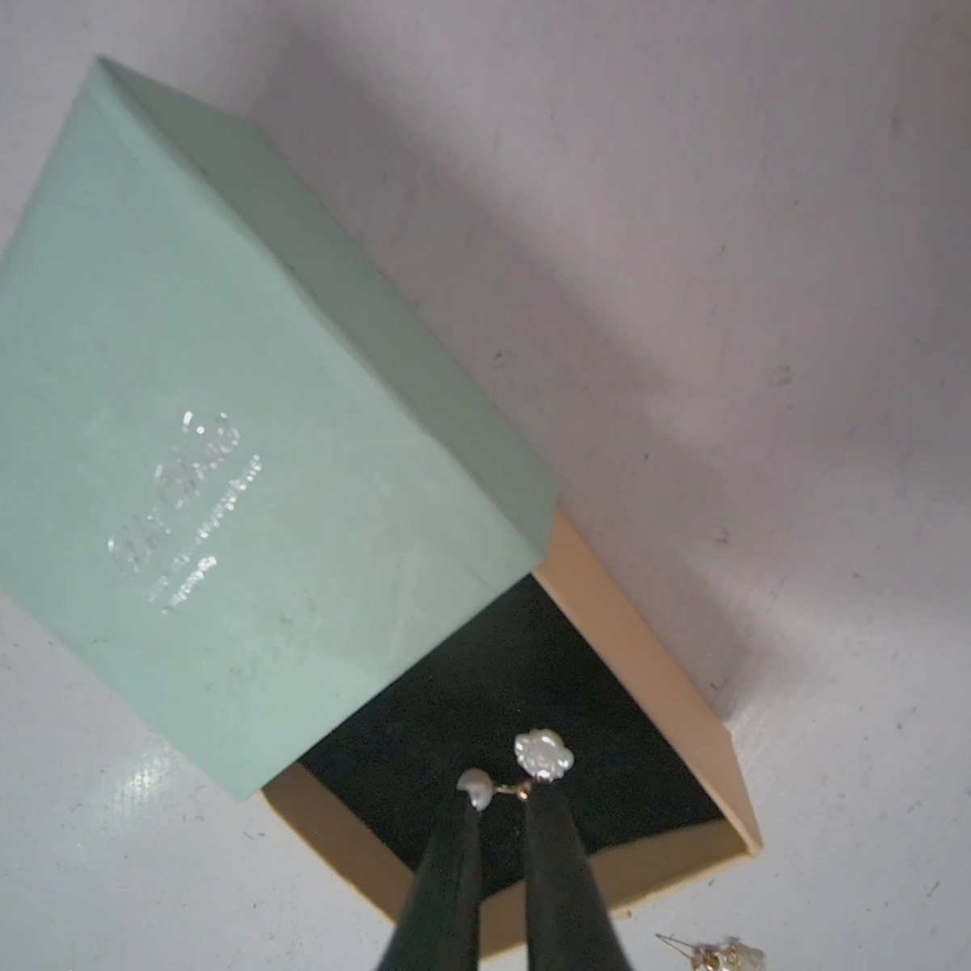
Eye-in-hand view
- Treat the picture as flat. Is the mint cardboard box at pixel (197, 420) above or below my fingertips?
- above
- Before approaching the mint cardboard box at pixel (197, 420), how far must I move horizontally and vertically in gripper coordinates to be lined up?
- 5 cm left; 6 cm up
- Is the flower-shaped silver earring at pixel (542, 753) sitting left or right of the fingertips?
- right
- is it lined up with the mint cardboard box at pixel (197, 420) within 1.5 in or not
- no
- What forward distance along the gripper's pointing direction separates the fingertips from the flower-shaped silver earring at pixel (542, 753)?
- 3 cm
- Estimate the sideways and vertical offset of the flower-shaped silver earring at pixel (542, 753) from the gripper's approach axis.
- 2 cm right; 2 cm down
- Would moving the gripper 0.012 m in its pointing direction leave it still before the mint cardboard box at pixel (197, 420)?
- yes
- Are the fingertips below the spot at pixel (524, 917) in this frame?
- no
